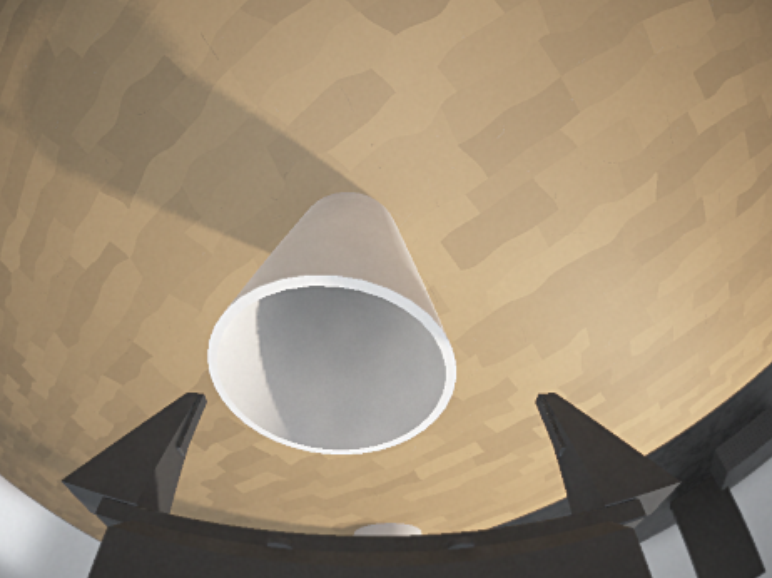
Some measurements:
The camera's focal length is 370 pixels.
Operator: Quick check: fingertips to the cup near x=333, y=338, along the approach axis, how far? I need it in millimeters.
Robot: 64 mm
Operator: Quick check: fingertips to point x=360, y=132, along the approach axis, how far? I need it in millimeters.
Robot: 110 mm
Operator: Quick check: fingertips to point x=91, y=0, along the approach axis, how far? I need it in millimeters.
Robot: 106 mm
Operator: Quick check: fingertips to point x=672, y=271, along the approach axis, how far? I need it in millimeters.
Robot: 112 mm
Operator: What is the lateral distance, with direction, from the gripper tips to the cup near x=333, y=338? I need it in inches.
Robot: left: 0.7 in
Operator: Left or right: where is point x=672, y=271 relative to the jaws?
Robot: right
